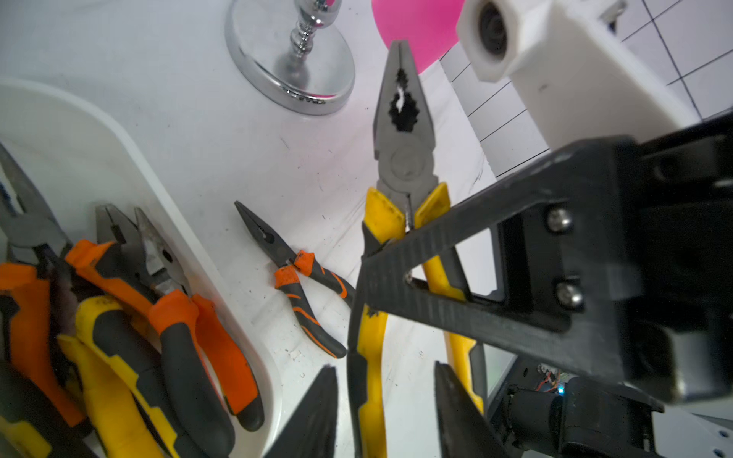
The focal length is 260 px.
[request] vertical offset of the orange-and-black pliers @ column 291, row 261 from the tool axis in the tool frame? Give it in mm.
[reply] down by 44 millimeters
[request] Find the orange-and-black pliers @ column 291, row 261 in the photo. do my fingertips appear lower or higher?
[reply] lower
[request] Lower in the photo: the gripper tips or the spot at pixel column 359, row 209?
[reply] the gripper tips
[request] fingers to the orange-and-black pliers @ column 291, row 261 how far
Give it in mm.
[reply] 165 millimeters
